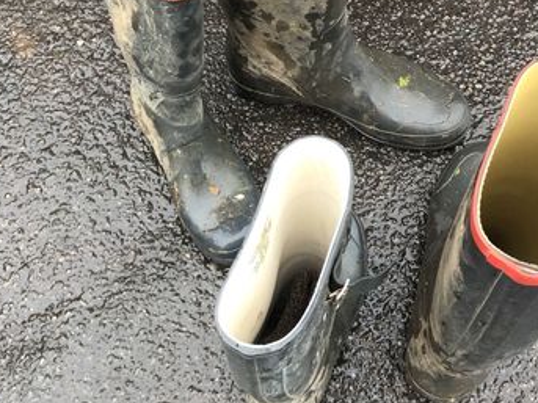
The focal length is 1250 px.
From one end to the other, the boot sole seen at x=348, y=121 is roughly 0.27 meters.
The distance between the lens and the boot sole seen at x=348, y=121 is 1.45 meters.
